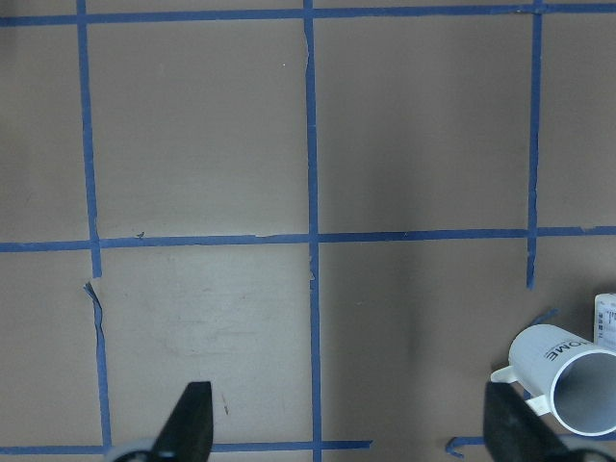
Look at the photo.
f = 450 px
Input: fingertips—the cup at (551, 379) distance? Round it. Tell me briefly.
Output: 13 inches from the fingertips.
